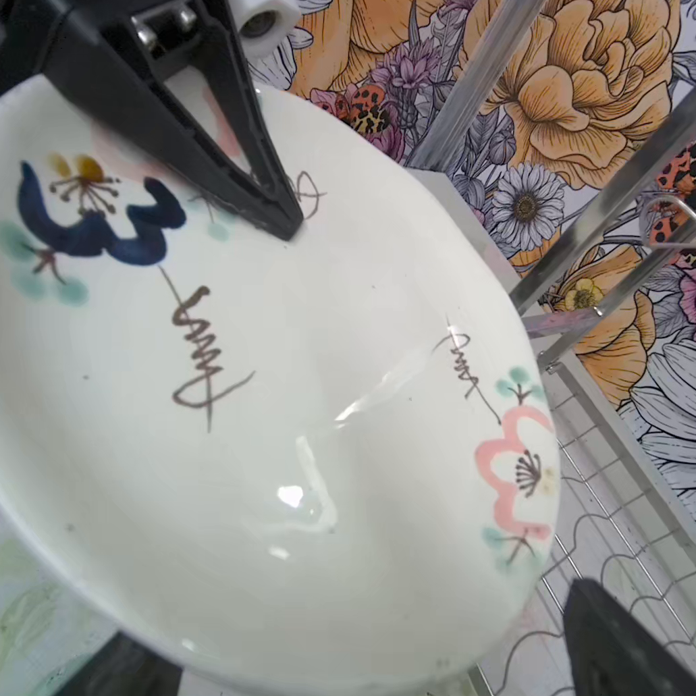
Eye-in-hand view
Moving the dish rack at (629, 540) horizontally to reach the cream plate at (251, 419): right or left? Return JSON. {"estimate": "left"}
Which way does the dish rack at (629, 540) have to go in the picture to reach the cream plate at (251, 419)? Up or down? Return JSON. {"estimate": "up"}
Would a robot that picked up the cream plate at (251, 419) and carried it to the dish rack at (629, 540) need to move it farther from the camera or closer to the camera? Return JSON. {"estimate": "farther"}
